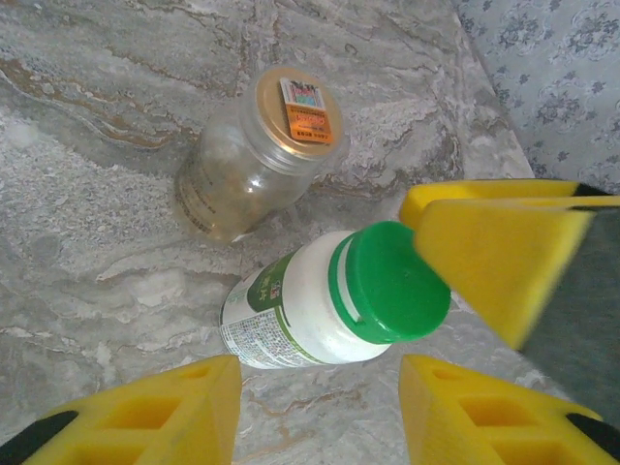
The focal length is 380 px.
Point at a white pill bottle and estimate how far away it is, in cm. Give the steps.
Pixel: (291, 315)
Edges: (306, 246), (357, 361)
Apparent span = √((357 - 306)² + (361 - 246)²) = 126 px
Actual span ≈ 4.5 cm
Distance from the camera = focal length × actual span / apparent span = 380 × 4.5 / 126 = 13.6 cm
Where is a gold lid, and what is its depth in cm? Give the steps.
Pixel: (295, 107)
Edges: (261, 76), (334, 149)
Apparent span = √((334 - 261)² + (149 - 76)²) = 103 px
Actual span ≈ 3.7 cm
Distance from the camera = focal length × actual span / apparent span = 380 × 3.7 / 103 = 13.7 cm
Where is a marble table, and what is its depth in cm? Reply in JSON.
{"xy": [87, 241], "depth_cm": 17.2}
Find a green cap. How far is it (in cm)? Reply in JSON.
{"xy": [392, 281], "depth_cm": 11.4}
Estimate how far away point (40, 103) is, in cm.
18.0
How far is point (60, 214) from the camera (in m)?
0.170
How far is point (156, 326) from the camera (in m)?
0.177
